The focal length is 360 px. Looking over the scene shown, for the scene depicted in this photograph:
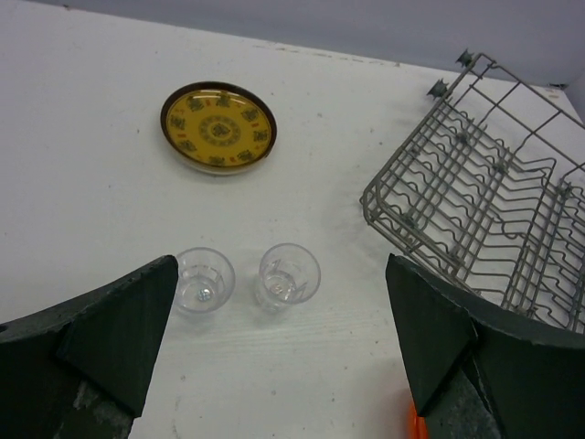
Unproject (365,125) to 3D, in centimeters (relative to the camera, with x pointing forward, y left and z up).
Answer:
(58.2, -11.0, 15.8)

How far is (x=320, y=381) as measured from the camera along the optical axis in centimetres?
38.3

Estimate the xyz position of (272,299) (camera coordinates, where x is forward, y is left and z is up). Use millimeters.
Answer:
(409, 29, -88)

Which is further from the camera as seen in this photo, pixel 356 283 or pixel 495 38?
pixel 495 38

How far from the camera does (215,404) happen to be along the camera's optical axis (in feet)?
1.139

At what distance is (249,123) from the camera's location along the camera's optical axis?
0.500 metres

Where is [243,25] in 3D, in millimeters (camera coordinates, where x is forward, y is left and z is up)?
(612, 95, 341)

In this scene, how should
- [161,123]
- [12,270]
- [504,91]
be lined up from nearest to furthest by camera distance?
[12,270] → [161,123] → [504,91]

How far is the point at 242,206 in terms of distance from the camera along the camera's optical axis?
45.4cm

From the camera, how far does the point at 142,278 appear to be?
115mm

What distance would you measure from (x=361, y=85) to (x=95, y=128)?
42.8 centimetres

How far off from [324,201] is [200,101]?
22.0 centimetres

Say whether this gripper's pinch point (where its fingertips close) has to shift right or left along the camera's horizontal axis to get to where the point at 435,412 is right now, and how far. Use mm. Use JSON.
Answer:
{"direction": "right", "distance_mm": 47}

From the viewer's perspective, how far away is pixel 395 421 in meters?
0.385

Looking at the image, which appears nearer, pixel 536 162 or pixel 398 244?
pixel 398 244

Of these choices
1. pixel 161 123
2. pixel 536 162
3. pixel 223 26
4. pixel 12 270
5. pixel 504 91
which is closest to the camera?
pixel 12 270

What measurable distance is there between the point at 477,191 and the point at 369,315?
0.302 meters

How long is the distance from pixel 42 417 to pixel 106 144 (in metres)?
0.439

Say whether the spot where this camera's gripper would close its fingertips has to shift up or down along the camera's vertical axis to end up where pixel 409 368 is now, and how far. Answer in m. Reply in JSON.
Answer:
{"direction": "down", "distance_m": 0.026}

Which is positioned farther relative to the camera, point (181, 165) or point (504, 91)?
point (504, 91)

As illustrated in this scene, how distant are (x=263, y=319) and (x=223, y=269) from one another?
0.241ft

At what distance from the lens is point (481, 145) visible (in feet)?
2.090

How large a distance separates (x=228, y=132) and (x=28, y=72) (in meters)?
0.269

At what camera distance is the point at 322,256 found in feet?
1.482

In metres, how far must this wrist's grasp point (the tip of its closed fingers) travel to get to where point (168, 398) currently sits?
0.266

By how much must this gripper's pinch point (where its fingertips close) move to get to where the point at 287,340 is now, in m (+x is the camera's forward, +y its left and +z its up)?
(0.246, 0.004, -0.107)

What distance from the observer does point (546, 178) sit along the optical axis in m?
0.645
